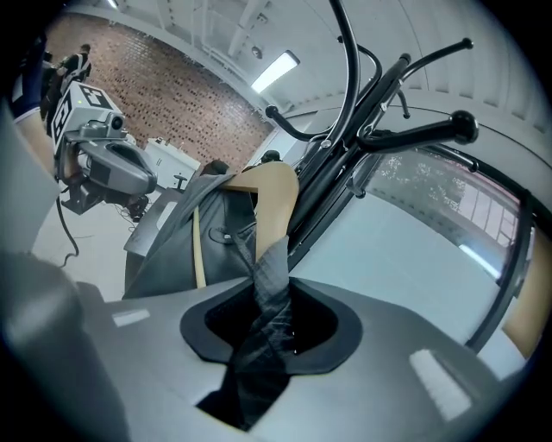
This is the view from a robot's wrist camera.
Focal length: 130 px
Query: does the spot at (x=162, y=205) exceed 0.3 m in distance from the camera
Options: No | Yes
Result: Yes
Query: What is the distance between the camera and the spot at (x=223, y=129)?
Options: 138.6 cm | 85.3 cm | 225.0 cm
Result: 225.0 cm
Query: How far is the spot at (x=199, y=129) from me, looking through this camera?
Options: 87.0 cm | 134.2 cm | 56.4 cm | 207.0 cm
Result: 207.0 cm
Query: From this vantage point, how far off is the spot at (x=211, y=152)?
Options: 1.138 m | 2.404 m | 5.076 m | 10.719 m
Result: 2.404 m
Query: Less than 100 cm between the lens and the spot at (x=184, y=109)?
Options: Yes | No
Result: No
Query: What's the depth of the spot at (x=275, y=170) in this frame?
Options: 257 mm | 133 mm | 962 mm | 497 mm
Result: 133 mm
